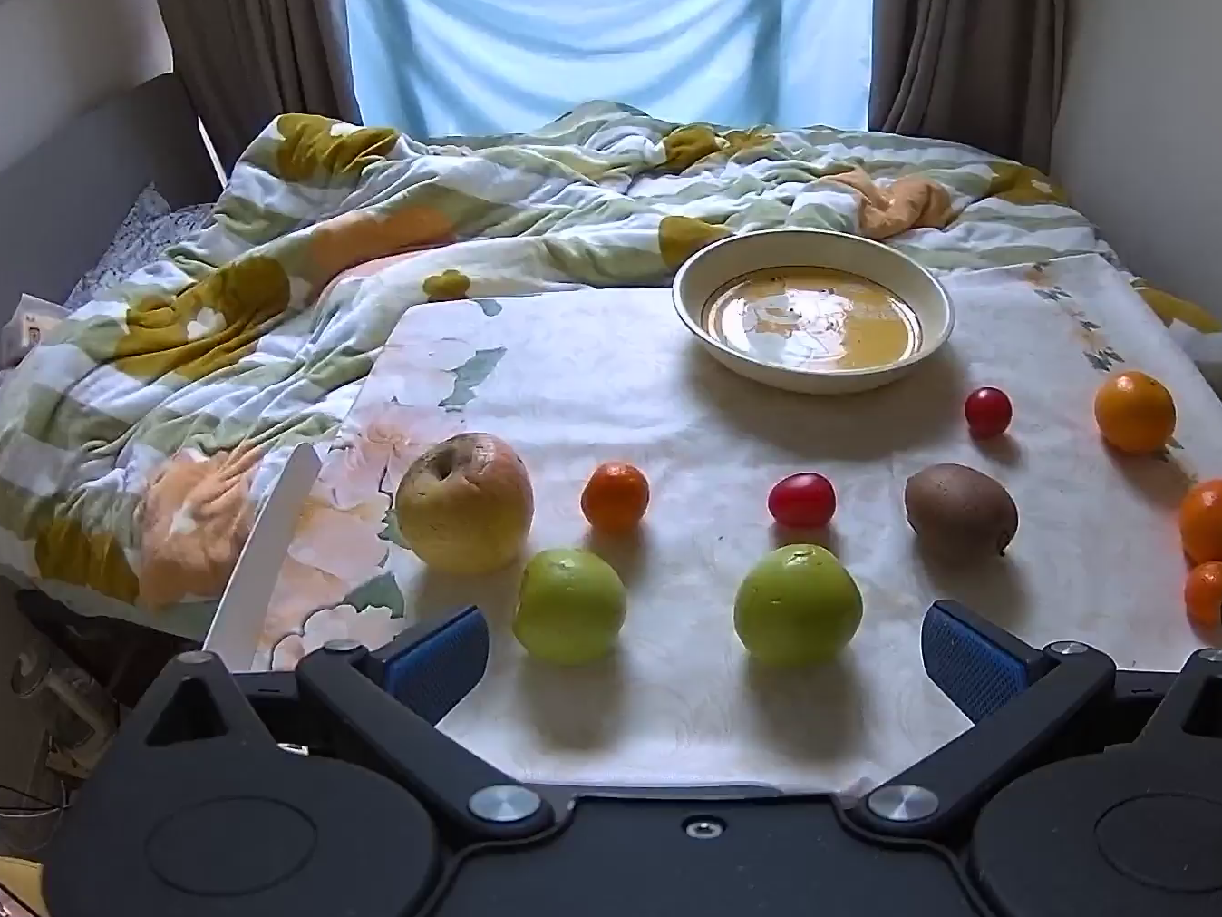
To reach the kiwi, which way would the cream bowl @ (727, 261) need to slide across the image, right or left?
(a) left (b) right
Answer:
(b)
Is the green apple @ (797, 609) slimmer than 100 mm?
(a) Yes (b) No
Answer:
(a)
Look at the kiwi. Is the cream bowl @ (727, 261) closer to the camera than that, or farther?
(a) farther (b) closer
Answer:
(a)
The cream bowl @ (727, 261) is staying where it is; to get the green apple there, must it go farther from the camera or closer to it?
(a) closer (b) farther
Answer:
(b)
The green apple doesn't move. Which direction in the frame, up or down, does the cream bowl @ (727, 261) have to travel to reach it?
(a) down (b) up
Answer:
(a)
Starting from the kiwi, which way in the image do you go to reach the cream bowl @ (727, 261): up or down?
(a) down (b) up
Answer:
(b)
